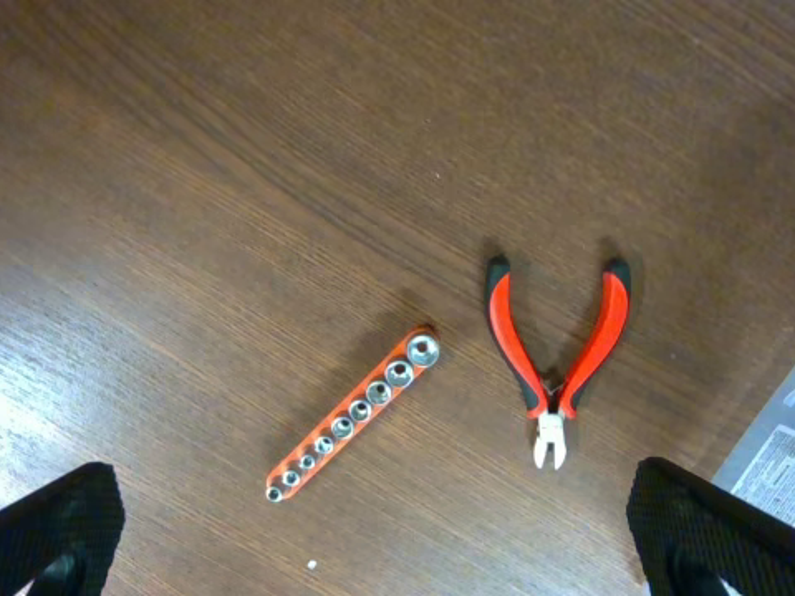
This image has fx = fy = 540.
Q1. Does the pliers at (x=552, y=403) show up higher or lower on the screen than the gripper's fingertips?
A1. higher

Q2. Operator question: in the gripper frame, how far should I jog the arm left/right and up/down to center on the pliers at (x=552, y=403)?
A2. 89mm to the right / 96mm down

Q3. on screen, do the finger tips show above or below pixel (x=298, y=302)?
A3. below

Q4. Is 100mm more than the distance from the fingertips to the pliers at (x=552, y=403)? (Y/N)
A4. N

